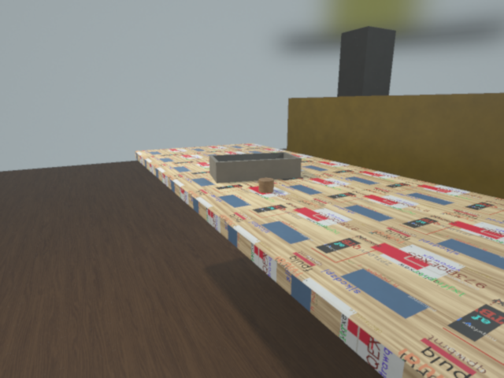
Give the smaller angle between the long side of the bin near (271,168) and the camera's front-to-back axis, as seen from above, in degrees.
74°
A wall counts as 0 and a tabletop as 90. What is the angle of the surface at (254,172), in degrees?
0°
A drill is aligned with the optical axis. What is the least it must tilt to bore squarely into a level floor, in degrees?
75°
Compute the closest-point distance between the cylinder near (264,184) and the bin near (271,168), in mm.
76 millimeters
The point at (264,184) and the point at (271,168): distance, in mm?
117 millimeters
